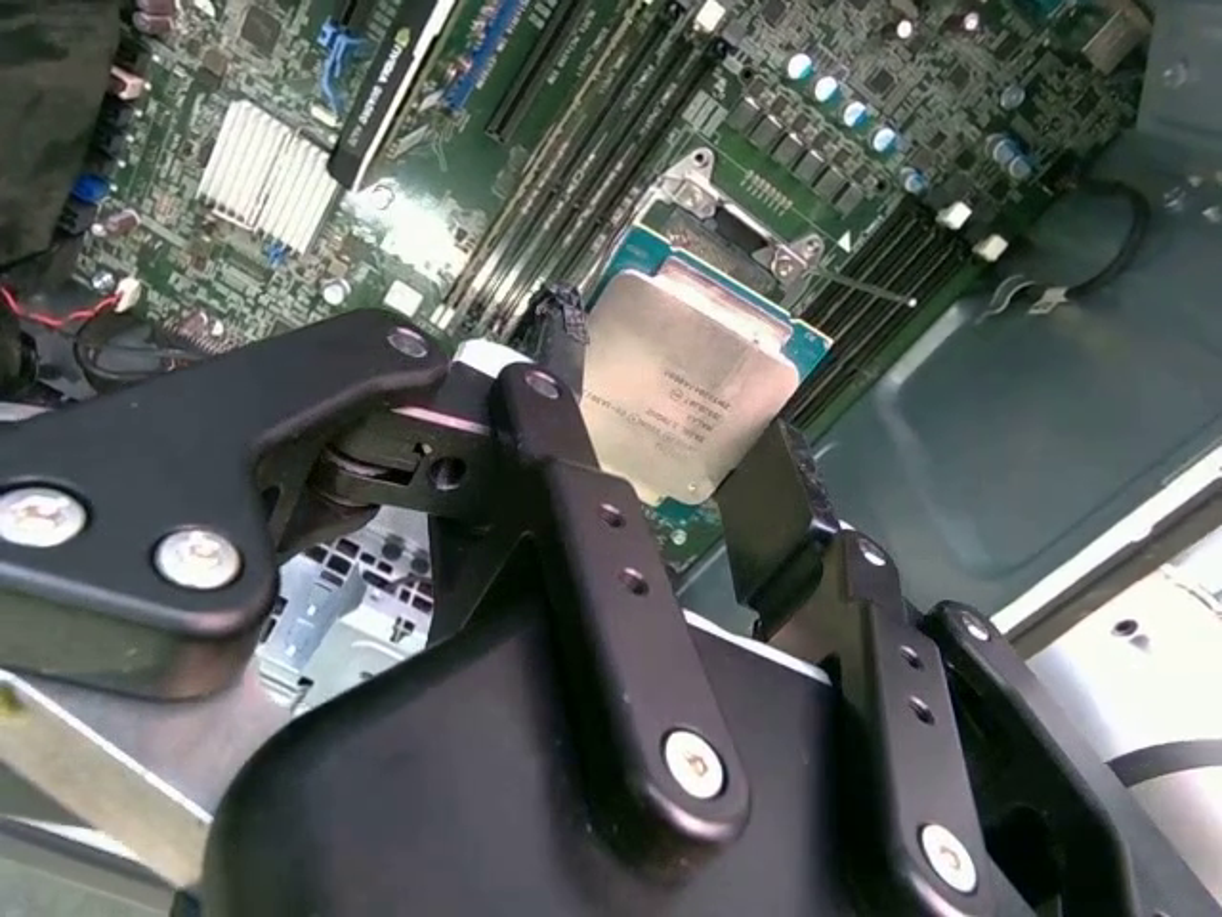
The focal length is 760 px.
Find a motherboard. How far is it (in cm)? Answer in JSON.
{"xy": [434, 161], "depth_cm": 28.7}
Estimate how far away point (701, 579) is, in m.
0.375
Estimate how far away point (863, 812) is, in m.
0.073
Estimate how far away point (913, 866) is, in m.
0.066
